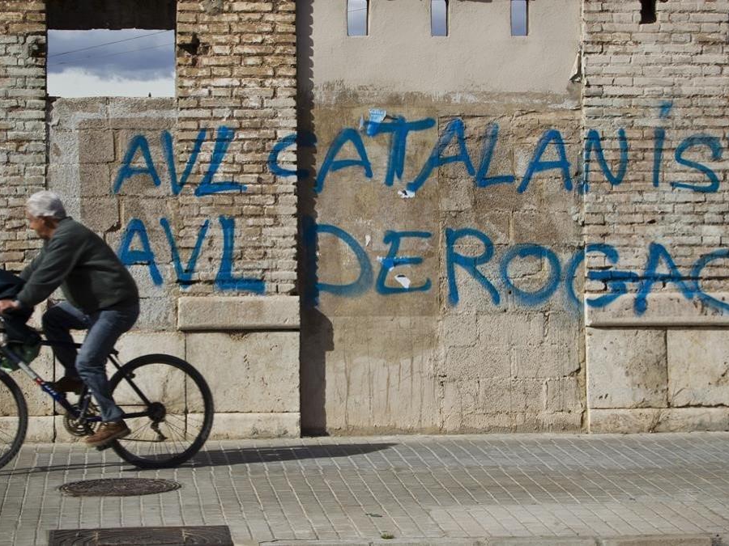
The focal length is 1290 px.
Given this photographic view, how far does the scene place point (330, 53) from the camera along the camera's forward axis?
32.9ft

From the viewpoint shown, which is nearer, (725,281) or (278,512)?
(278,512)

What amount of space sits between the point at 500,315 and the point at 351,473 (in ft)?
7.78

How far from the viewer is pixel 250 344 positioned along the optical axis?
973 centimetres

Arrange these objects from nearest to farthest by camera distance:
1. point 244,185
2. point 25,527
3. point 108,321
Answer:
1. point 25,527
2. point 108,321
3. point 244,185

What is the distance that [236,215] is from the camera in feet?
32.2

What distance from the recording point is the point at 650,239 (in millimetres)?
10060

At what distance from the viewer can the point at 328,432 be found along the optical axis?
394 inches

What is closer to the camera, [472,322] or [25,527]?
[25,527]

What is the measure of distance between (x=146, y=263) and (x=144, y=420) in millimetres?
1644

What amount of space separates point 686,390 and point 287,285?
3.21 meters

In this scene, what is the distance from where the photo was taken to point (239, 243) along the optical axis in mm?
9809

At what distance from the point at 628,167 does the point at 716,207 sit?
2.52 ft

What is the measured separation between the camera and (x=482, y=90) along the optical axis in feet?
33.3

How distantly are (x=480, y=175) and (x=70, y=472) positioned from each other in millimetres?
3920

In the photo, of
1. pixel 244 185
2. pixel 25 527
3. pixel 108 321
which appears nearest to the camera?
pixel 25 527

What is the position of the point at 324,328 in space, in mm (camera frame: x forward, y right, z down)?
(9981, -311, 427)

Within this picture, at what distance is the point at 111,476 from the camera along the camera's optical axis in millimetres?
8106

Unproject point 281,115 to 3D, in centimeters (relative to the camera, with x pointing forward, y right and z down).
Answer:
(984, -63, -121)

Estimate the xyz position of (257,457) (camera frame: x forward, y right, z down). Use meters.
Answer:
(8.83, -0.73, 1.27)

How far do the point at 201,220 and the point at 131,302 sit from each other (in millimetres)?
1790

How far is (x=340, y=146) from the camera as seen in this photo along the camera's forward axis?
10.0 metres

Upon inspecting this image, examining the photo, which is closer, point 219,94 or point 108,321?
point 108,321
